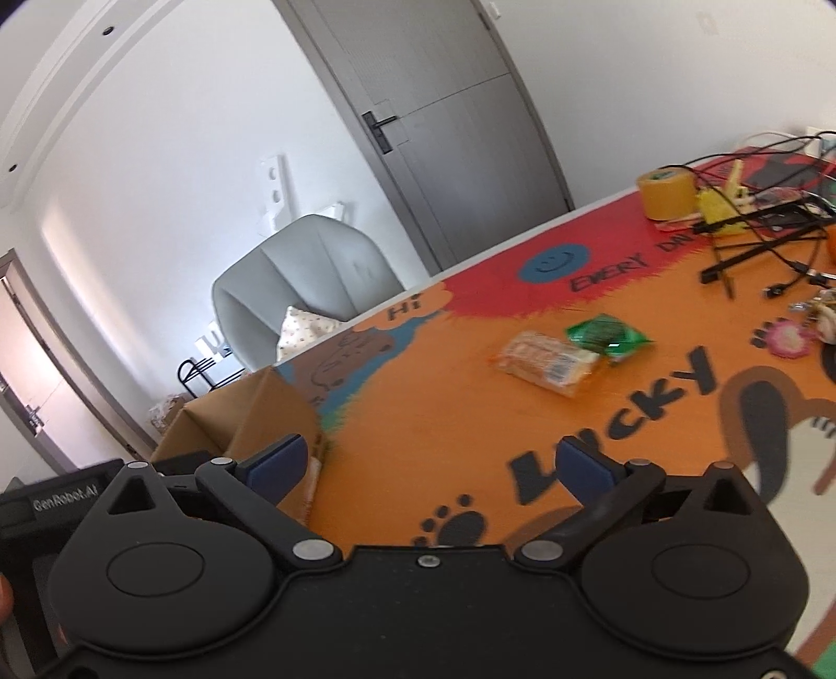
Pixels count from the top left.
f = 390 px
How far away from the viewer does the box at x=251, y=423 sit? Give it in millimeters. From where the picture was taken, the box at x=251, y=423 is about 281 millimeters away.
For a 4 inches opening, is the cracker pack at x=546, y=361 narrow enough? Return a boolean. True
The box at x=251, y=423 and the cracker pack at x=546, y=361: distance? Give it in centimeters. The actual distance between the box at x=251, y=423 and the cracker pack at x=546, y=361 is close to 23.6 centimeters.
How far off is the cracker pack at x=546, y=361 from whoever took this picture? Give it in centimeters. The cracker pack at x=546, y=361 lies at roughly 29.1 centimeters from the camera.
